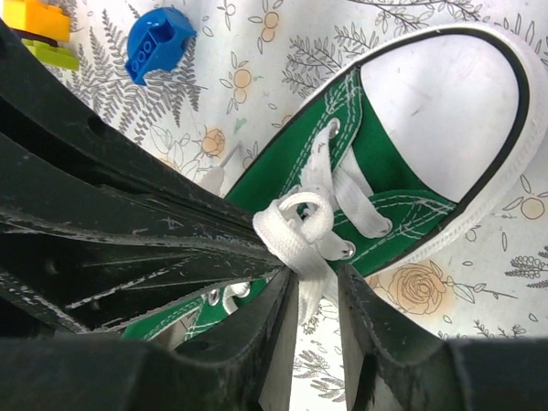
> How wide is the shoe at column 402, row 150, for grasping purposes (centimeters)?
Maybe 11.6cm.
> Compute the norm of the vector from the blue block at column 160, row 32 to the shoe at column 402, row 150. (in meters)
About 0.184m apart.
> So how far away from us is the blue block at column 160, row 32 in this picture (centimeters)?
It's about 24.4cm away.
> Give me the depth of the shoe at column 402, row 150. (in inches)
That's 6.0in.
